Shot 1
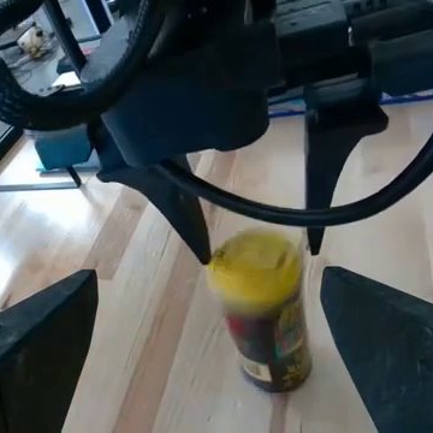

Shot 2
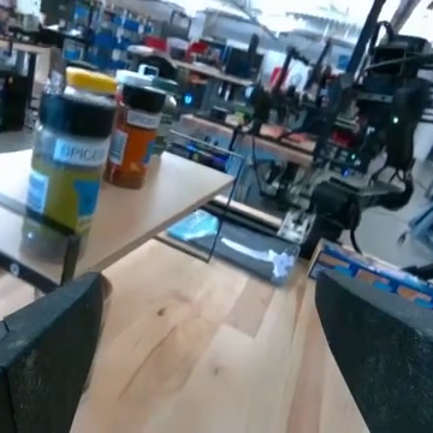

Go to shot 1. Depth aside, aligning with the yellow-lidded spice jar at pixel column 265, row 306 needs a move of 4 cm to the right and 5 cm down.
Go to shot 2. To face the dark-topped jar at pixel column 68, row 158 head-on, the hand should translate 7 cm to the left and 1 cm up.
